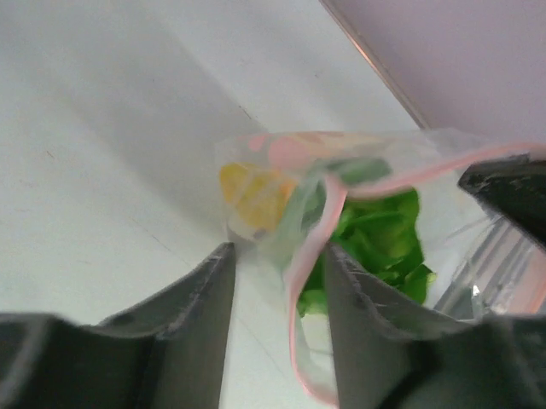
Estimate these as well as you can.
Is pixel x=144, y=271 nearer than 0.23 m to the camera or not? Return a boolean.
false

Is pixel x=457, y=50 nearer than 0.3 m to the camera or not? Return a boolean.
false

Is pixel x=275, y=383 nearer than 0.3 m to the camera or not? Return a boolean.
false

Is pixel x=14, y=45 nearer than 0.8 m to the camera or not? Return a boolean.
true

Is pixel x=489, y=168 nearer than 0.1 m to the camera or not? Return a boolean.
false

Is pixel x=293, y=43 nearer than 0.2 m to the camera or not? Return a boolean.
false

